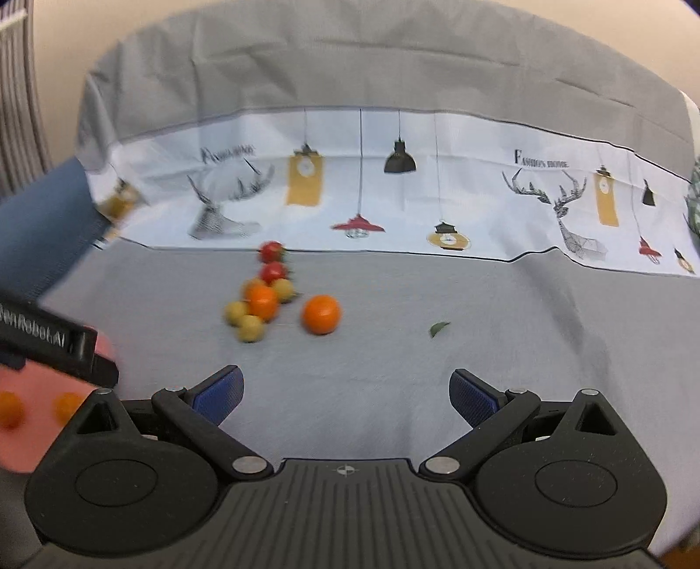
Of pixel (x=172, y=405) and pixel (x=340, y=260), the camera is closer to pixel (x=172, y=405).
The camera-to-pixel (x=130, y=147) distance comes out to 49.9cm.
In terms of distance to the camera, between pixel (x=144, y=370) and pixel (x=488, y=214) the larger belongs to pixel (x=488, y=214).
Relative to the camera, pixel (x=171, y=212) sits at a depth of 54.3cm.
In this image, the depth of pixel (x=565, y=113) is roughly 49.2cm.
